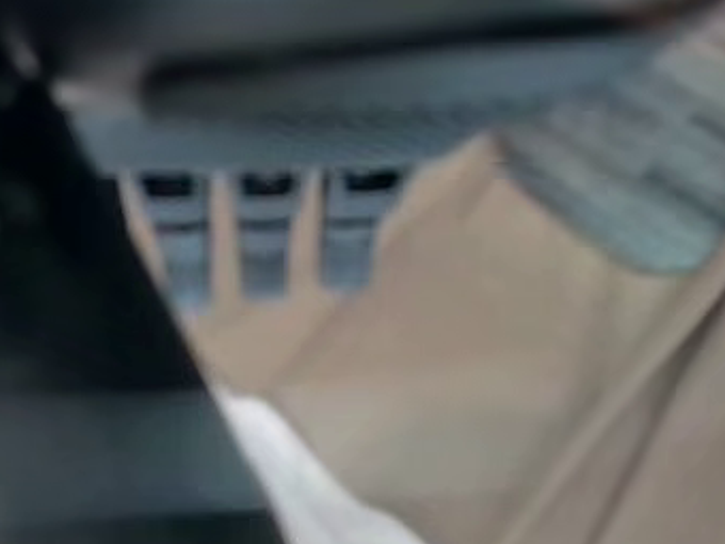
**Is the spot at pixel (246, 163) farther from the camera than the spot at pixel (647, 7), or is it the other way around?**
The spot at pixel (246, 163).

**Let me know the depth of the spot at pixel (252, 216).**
5.4 inches.

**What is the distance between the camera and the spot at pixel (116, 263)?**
2.5 inches.

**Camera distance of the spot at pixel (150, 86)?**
2.5 inches.

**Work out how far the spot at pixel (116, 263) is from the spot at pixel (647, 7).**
2.2 inches.

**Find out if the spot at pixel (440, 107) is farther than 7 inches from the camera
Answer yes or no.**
No.

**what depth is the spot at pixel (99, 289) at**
2.4 inches.

